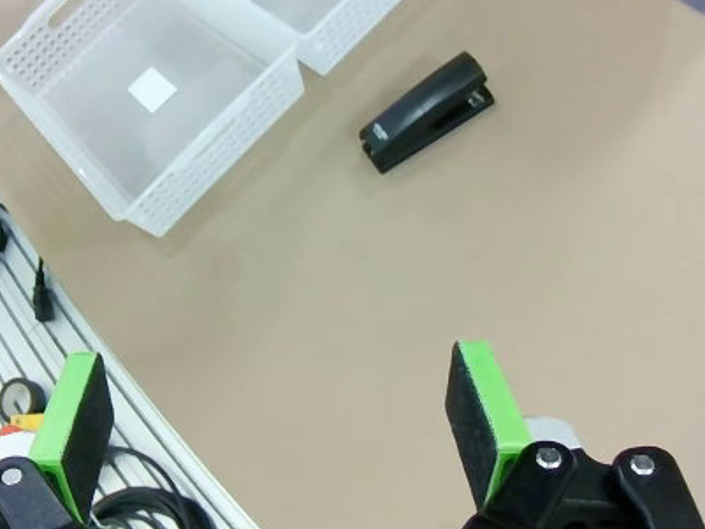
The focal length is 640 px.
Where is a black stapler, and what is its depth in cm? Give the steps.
Location: (450, 97)
Endpoints: (363, 150), (484, 74)
Span in pixels = √((484 - 363)² + (150 - 74)²) = 143 px
Physical span ≈ 11.6 cm
Depth = focal length × physical span / span in pixels = 640 × 11.6 / 143 = 51.9 cm
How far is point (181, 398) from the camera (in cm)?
49.7
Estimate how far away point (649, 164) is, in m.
0.459
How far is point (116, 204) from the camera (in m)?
0.513
